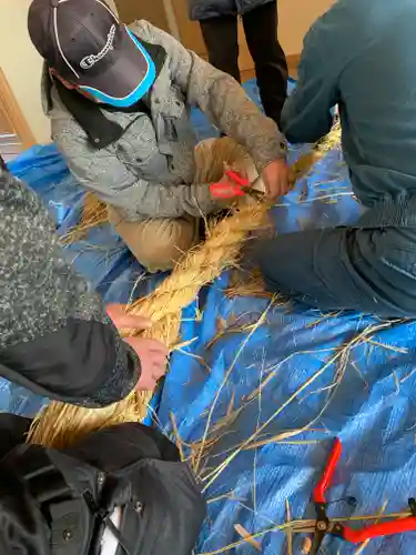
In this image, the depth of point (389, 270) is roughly 6.8 feet.
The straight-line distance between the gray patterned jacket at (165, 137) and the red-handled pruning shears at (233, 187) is 0.8 feet.
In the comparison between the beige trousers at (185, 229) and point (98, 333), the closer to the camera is point (98, 333).
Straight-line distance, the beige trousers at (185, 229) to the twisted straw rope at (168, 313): 1.1 feet.
